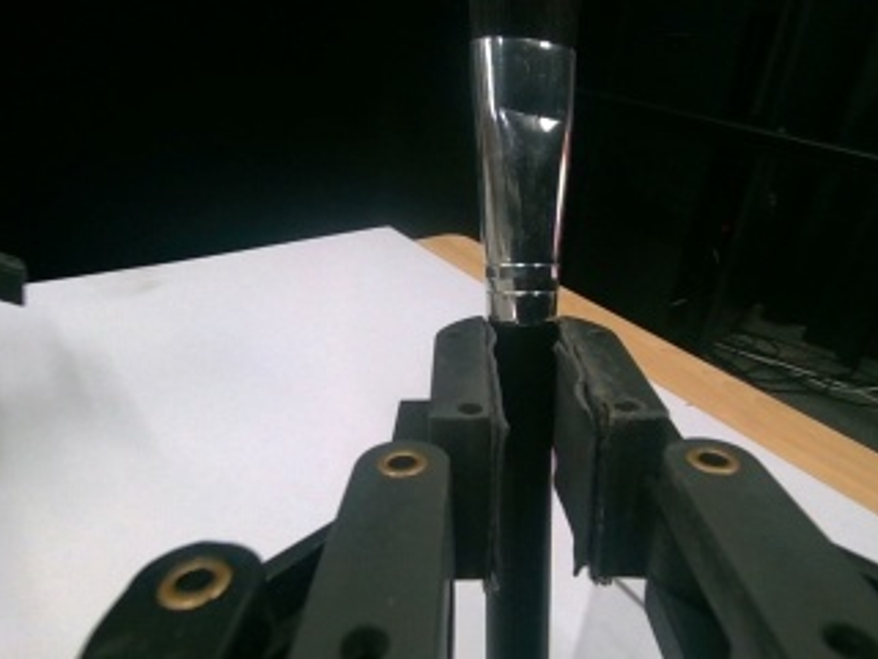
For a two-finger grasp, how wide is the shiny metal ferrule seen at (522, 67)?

My estimate is 0.5 inches.

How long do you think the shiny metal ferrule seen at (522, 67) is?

About 1.6 inches, I think.

